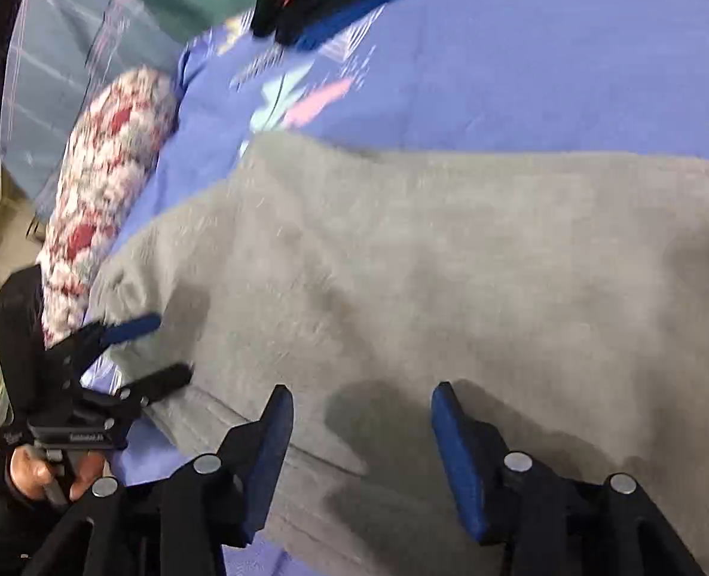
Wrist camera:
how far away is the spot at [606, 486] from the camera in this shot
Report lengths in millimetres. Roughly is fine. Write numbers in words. Sixty millimetres
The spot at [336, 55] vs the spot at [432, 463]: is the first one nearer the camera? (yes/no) No
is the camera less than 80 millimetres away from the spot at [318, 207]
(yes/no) No
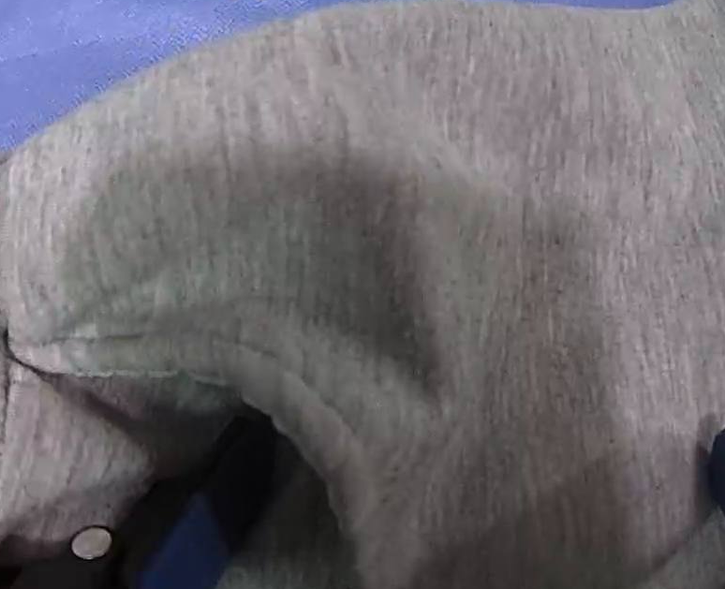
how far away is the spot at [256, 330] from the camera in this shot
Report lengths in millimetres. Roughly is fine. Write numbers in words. Ninety-four millimetres
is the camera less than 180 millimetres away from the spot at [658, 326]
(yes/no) Yes
